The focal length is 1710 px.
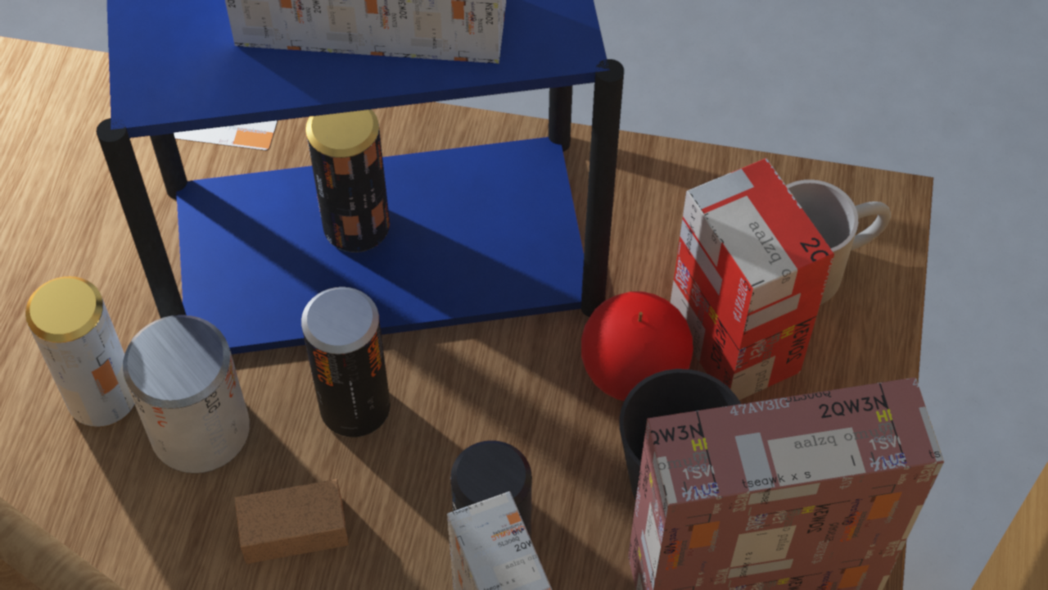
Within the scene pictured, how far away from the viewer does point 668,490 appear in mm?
1016

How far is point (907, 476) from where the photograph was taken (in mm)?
1036

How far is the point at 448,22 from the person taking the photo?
1.06m

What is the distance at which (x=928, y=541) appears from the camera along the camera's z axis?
2.16 metres

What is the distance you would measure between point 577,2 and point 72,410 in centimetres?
48.3

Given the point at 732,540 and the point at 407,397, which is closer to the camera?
the point at 732,540

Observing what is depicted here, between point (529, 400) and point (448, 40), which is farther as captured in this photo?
point (529, 400)

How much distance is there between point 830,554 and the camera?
3.689 ft

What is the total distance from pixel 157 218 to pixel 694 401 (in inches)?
18.32

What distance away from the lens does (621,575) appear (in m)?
1.22

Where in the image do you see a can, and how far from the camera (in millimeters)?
[80,349], 1178 millimeters

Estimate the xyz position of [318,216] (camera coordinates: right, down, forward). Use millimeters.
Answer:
(-163, -62, 1363)

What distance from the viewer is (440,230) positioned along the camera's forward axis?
53.38 inches

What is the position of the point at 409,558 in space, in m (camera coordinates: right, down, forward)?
(-0.082, 0.188, 1.222)

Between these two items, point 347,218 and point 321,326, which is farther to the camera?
point 347,218

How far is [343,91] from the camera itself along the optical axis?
1.07 metres

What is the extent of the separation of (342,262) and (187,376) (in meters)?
0.21

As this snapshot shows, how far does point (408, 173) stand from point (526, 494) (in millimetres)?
373
